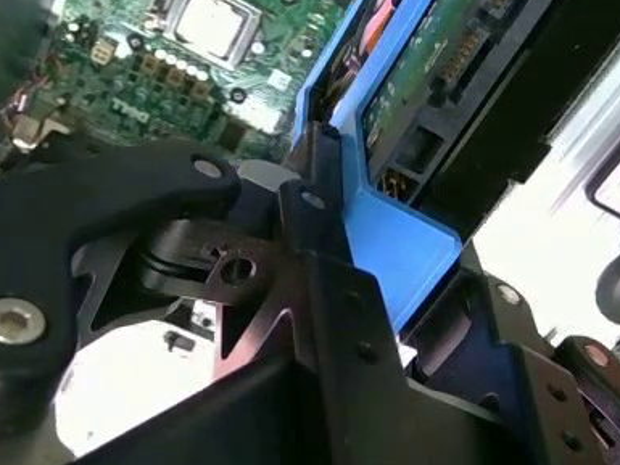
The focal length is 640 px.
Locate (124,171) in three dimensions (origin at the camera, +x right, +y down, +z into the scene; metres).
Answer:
(-0.029, -0.010, 0.100)

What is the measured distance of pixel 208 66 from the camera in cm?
42.5

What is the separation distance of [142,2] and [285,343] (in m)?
0.371

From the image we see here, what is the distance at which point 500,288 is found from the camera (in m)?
0.127

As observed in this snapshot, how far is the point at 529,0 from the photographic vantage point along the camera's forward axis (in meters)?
0.119

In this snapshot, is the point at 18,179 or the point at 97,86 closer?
the point at 18,179

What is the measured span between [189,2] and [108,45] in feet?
0.208

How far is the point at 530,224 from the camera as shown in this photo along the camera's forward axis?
500 millimetres

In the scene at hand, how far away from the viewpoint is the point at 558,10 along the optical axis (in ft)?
0.388

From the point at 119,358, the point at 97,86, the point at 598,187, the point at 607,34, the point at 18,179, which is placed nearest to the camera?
the point at 18,179

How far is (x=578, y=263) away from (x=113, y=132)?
37.8cm

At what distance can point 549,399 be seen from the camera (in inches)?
3.64

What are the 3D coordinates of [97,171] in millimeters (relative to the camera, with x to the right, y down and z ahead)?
(-32, -9, 97)

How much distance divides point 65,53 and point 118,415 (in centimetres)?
36.0

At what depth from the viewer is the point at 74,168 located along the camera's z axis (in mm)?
95

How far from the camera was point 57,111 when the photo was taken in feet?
1.446

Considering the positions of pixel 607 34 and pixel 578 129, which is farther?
pixel 578 129

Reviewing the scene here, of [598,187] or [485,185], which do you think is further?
[598,187]

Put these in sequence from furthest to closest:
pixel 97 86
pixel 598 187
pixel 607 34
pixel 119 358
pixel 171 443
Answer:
pixel 119 358 → pixel 598 187 → pixel 97 86 → pixel 607 34 → pixel 171 443

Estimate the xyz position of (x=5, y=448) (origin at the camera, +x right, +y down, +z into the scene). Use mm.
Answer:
(-32, 23, 68)

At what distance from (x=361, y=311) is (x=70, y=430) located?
63.2 cm

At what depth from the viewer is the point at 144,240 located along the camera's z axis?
10.4 cm

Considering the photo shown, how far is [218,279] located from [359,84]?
0.275ft
